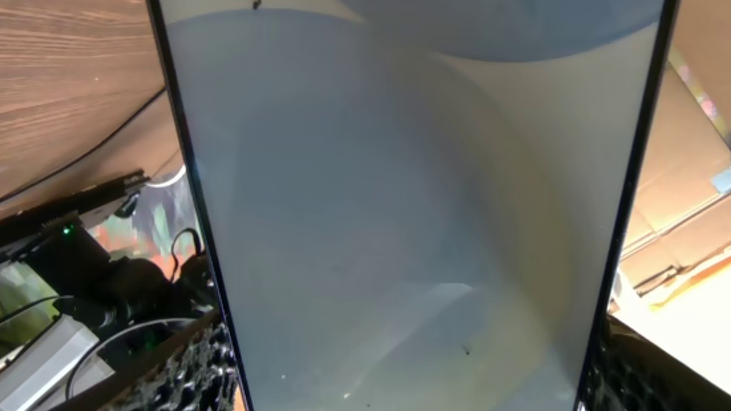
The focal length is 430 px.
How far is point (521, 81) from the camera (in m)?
0.06
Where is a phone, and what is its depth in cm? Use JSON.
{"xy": [414, 76], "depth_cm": 6.3}
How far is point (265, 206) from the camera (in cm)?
7.2
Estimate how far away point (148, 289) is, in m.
0.50
